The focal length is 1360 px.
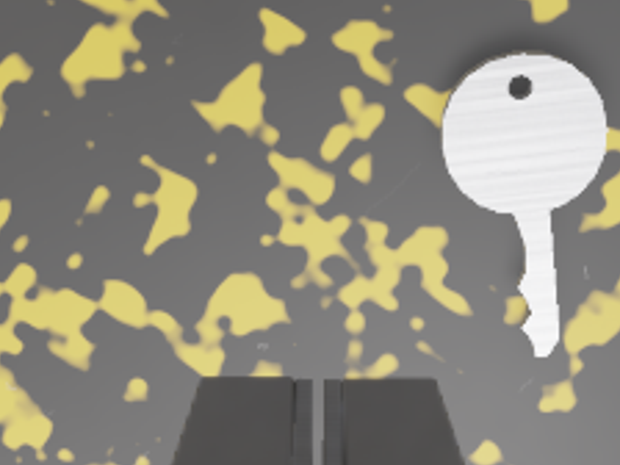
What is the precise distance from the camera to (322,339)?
0.232 m

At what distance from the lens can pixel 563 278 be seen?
229 mm

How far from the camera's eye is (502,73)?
215 millimetres

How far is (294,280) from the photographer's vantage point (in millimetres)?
229

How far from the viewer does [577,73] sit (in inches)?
8.48

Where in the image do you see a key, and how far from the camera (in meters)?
(527,159), 0.219 meters
